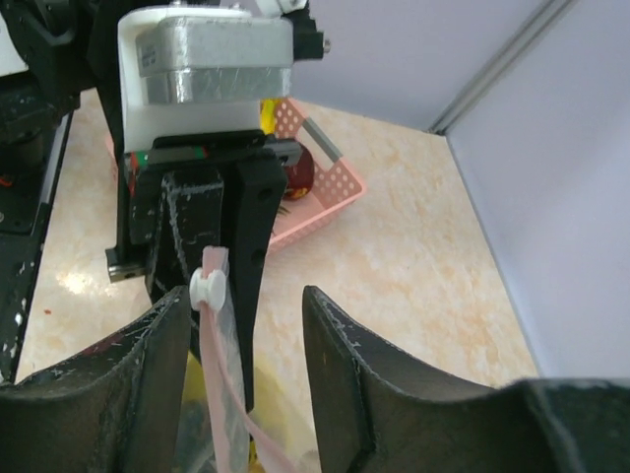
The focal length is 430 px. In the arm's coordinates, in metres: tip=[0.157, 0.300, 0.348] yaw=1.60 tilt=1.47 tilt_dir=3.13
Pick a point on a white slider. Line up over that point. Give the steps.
White slider: pixel (207, 288)
Going straight down, the gripper lands at: (125, 443)
Gap right in the image ≈ -0.009 m (measured in the arm's xy plane; from this camera angle, the point appears right of the landing spot)
Gap up in the image ≈ 0.012 m
Image right, in the arm's axes = (cos(yaw), sin(yaw)) = (cos(1.60), sin(1.60)) = (-0.029, 1.000)
Image up, in the arm's axes = (-sin(yaw), cos(yaw)) = (-1.000, -0.029)
Move = gap right * image right + gap up * image up = -0.009 * (-0.029, 1.000) + 0.012 * (-1.000, -0.029) = (-0.012, -0.009) m
New position = tip + move = (0.157, 0.300) + (-0.012, -0.009) = (0.145, 0.291) m
Distance to move = sqrt((-0.012)^2 + (-0.009)^2) = 0.015 m
Lined up to begin with (within 0.02 m)? 0.015 < 0.02, so yes
